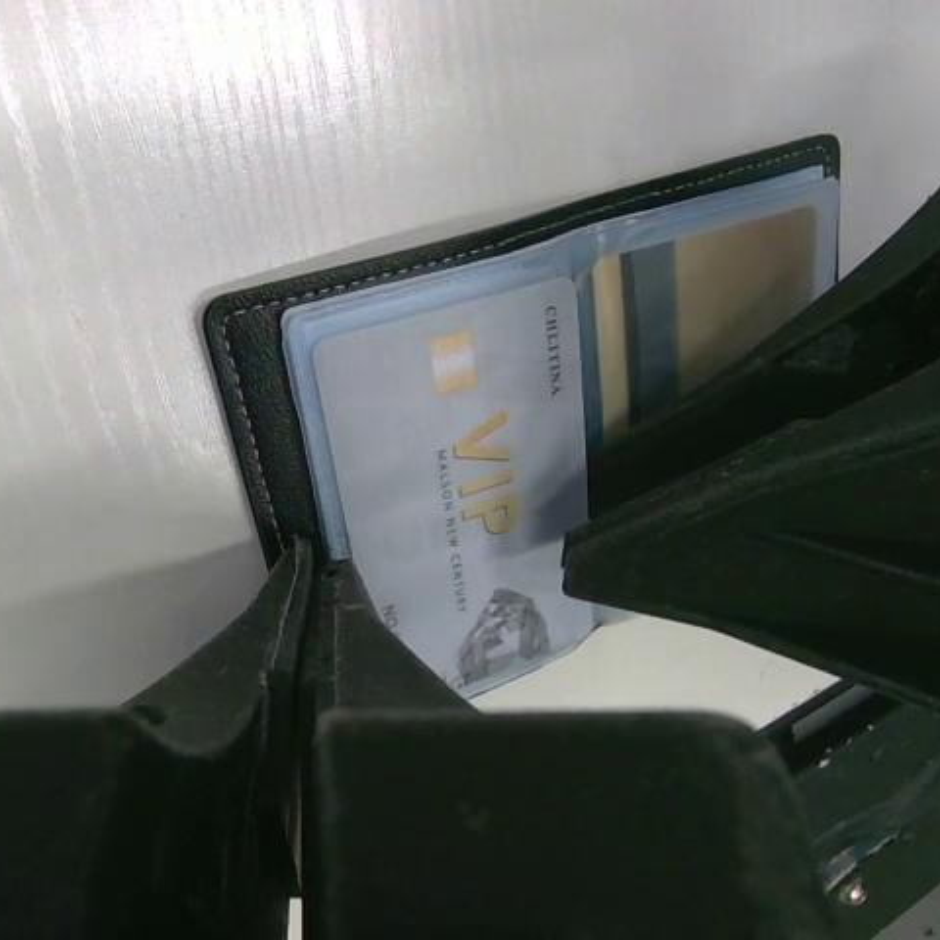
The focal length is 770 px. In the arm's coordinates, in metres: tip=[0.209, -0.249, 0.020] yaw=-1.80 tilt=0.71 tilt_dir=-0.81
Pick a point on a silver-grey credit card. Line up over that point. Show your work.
Silver-grey credit card: at (451, 402)
Going straight down, the gripper lands at: (310, 562)
Error right in the image ≈ 0.025 m
Error up in the image ≈ 0.033 m
Image right, in the arm's axes = (cos(yaw), sin(yaw)) = (cos(-1.80), sin(-1.80)) = (-0.227, -0.974)
Image up, in the arm's axes = (-sin(yaw), cos(yaw)) = (0.974, -0.227)
Move = error right · image right + error up · image up = 0.025 · (-0.227, -0.974) + 0.033 · (0.974, -0.227) = (0.026, -0.032) m
Target = tip + move = (0.209, -0.249) + (0.026, -0.032) = (0.235, -0.281) m
Distance to move = √(0.026² + (-0.032)²) = 0.041 m
Lined up already (within 0.02 m)? 0.041 ≥ 0.02, so no
